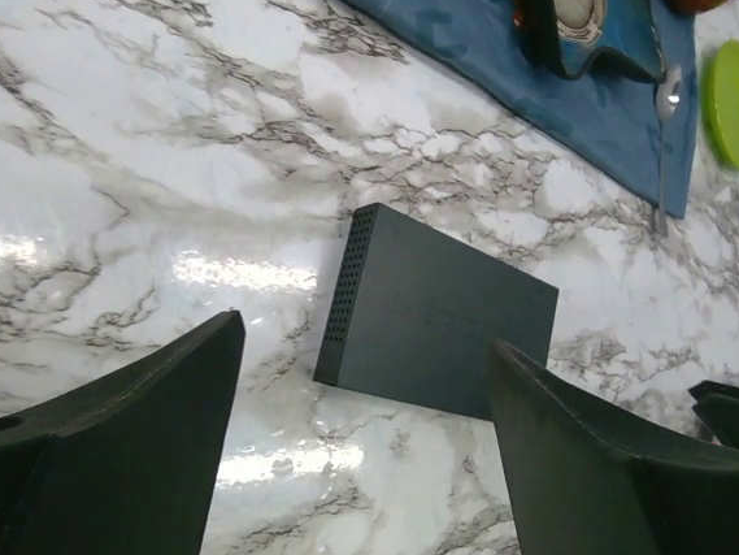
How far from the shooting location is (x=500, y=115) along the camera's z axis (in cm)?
36.5

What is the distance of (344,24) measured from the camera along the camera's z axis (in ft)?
0.969

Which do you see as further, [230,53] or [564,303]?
[564,303]

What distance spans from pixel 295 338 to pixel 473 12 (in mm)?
244

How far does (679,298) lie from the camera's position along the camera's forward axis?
49.7cm

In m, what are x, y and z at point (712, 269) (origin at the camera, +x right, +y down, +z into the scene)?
(0.374, -0.009, 0.541)

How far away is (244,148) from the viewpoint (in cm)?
25.8

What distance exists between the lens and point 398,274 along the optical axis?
27.4 cm

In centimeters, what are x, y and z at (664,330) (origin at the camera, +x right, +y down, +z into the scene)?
(28.3, 5.1, 47.6)

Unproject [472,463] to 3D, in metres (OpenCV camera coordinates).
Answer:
(0.068, 0.122, 0.330)

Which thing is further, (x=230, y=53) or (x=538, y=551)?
(x=230, y=53)

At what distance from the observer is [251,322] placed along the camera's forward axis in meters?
0.254

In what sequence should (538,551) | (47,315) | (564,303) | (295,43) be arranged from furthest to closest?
(564,303) → (295,43) → (47,315) → (538,551)

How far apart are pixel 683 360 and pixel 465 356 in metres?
0.325

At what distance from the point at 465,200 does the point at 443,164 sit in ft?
0.094

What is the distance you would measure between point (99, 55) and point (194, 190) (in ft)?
0.222

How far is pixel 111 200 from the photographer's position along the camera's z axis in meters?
0.223

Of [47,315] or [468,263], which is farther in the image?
[468,263]

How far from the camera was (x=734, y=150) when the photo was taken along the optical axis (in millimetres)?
553

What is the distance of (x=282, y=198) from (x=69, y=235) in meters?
0.099

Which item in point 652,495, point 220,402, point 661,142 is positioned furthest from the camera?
point 661,142

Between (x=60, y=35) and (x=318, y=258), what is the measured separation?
0.149m

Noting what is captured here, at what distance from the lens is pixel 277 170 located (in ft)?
0.876
